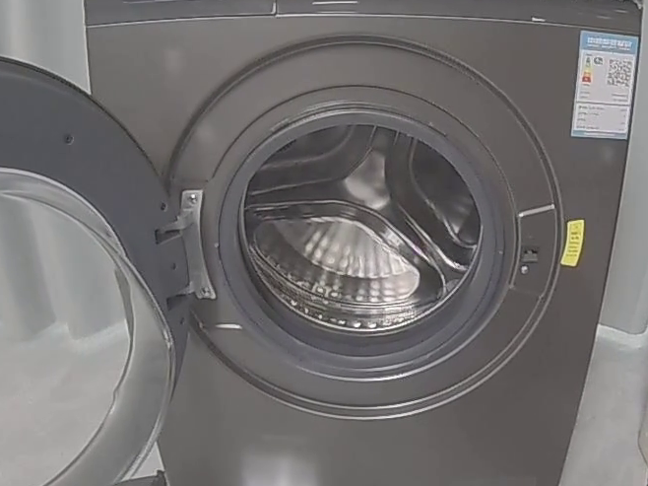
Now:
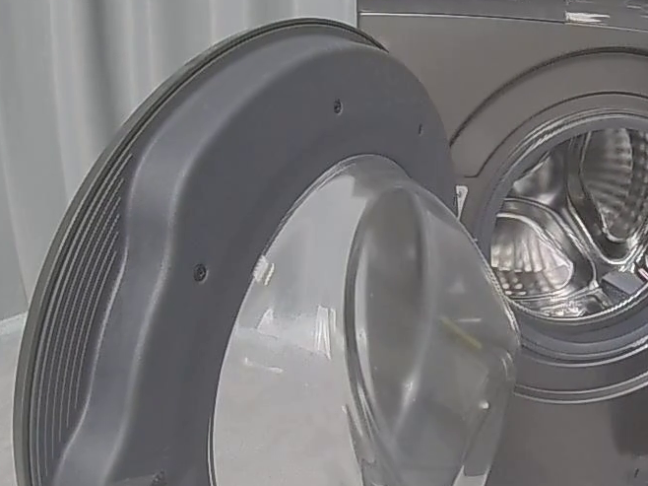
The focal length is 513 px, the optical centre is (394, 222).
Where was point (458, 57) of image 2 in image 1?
[175, 61]
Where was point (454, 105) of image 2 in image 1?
[164, 109]
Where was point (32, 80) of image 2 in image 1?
out of view
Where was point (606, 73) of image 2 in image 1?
[335, 65]
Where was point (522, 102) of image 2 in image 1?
[246, 102]
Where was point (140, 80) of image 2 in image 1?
hidden
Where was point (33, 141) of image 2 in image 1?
out of view
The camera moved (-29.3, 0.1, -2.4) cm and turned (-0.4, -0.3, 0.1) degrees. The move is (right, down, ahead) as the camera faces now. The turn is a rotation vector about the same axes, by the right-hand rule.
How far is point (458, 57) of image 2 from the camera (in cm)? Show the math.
Match in image 1: (175, 61)
Lens distortion: too large to triangulate
Depth: about 52.2 cm
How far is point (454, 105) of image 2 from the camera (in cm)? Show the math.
Match in image 1: (164, 109)
Lens distortion: too large to triangulate
Depth: about 54.0 cm
